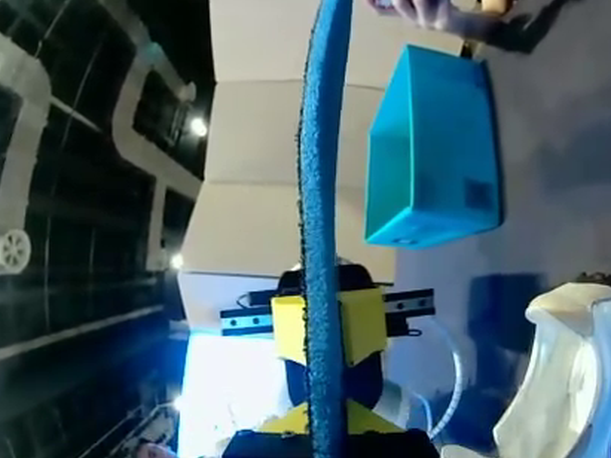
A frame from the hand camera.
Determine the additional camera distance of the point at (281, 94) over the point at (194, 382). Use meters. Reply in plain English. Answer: Roughly 0.47 metres.
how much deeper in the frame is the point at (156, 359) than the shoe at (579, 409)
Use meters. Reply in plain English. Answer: Roughly 5.08 metres farther from the camera.
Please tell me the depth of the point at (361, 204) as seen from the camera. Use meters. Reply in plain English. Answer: About 2.12 metres from the camera.
